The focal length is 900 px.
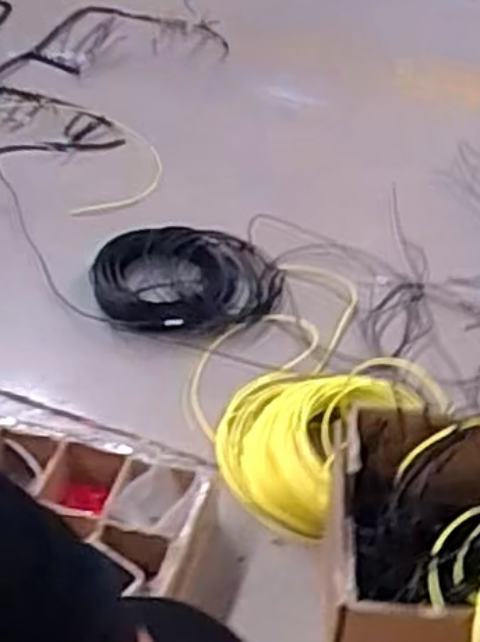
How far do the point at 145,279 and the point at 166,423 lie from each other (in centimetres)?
21.8

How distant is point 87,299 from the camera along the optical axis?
1.257 meters

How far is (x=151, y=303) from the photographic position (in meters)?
1.234

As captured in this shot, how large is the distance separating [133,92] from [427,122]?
1.803ft

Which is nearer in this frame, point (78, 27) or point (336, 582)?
point (336, 582)

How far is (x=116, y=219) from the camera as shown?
4.555 feet

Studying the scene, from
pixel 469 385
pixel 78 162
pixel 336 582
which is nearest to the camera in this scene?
pixel 336 582

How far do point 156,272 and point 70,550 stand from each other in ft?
3.007

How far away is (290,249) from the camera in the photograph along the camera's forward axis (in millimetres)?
1363

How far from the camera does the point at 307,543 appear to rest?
3.336ft

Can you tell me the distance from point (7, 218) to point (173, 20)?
0.689 meters

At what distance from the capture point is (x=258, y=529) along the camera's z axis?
104.1 cm

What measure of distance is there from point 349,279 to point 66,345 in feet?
1.359

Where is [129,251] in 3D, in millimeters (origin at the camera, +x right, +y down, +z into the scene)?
(-160, -100, 1316)

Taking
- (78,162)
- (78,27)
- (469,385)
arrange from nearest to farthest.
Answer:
(469,385), (78,162), (78,27)

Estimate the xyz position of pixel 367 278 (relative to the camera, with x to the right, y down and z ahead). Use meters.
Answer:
(0.191, -0.064, 1.334)

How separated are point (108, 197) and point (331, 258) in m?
0.373

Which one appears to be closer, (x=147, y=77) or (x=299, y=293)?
(x=299, y=293)

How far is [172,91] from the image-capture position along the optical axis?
172.6 centimetres

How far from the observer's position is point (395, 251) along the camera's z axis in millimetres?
1417

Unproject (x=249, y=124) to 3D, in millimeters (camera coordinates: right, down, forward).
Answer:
(17, -351, 1608)

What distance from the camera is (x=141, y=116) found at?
160.0 cm

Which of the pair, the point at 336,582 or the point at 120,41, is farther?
the point at 120,41
